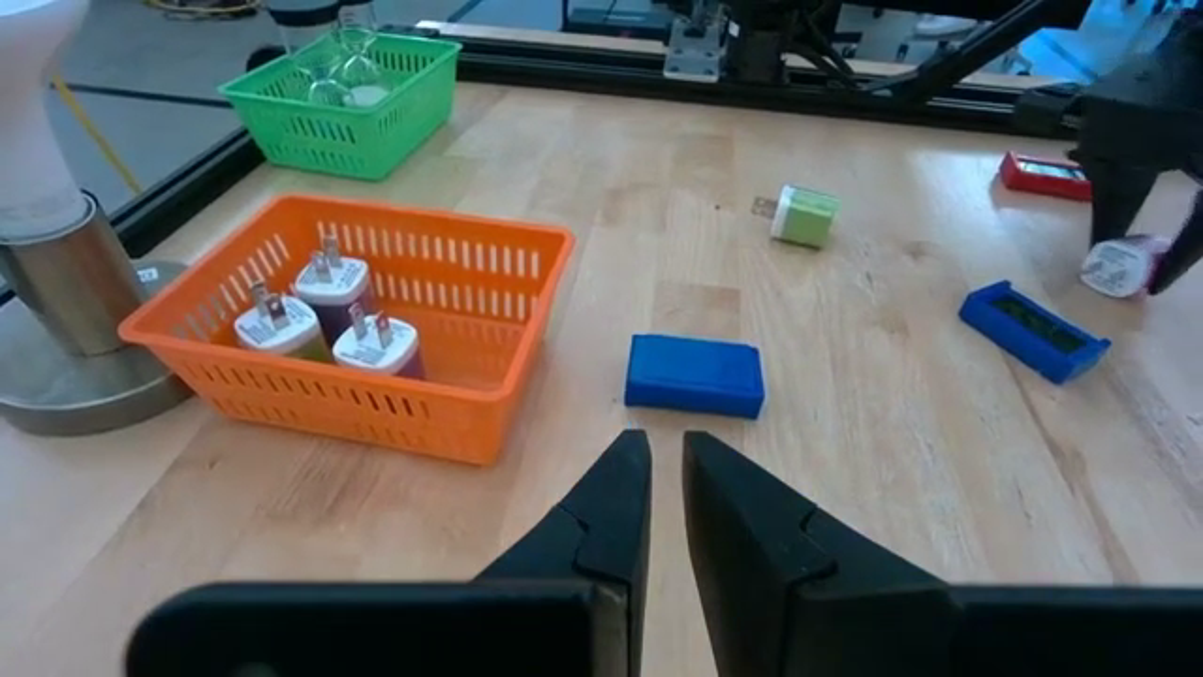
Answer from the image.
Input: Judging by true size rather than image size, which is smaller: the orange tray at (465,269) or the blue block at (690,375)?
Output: blue block
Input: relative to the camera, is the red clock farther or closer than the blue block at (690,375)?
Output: farther
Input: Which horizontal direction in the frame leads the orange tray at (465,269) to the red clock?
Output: right
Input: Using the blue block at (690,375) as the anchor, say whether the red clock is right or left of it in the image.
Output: right
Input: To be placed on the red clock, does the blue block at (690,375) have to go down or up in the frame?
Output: up
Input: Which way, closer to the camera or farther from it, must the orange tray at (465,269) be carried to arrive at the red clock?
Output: farther
